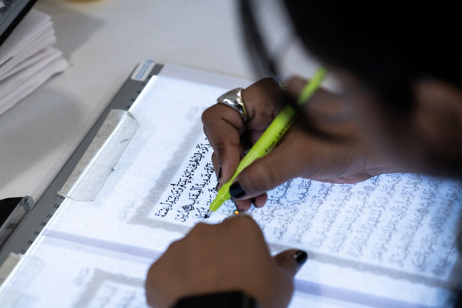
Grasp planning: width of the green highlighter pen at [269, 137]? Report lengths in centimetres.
1.1
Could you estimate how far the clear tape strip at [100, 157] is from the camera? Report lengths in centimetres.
57.6
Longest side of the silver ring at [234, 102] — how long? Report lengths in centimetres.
2.3
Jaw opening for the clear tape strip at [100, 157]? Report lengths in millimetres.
22
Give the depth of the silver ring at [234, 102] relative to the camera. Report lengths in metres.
0.561
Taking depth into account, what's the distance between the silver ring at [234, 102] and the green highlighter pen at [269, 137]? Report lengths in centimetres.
4.6
